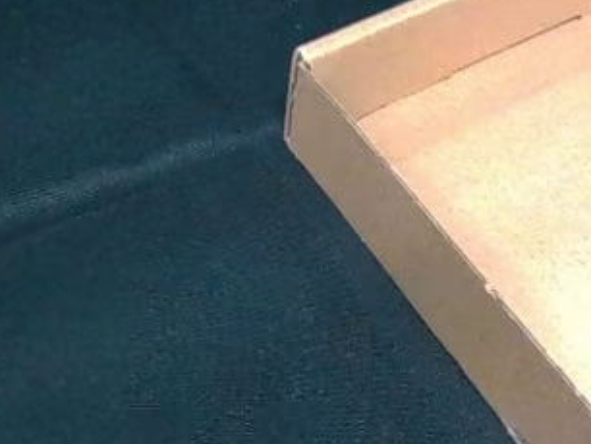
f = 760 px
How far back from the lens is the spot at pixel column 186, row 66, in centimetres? 26cm
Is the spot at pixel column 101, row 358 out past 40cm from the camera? no
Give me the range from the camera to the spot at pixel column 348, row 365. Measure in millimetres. 210mm
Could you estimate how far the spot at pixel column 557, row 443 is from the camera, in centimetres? 19cm
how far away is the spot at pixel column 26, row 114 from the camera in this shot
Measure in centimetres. 24cm
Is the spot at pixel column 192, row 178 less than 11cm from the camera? no
